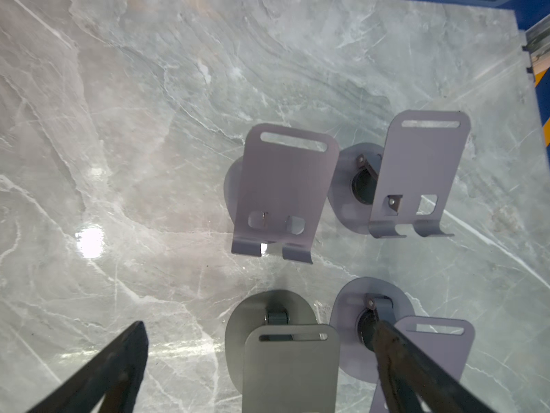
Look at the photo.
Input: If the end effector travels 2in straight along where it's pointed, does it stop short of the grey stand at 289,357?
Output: no
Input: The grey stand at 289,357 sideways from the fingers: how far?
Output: right: 0.7in
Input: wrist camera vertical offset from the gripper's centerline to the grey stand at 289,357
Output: down: 2.1in
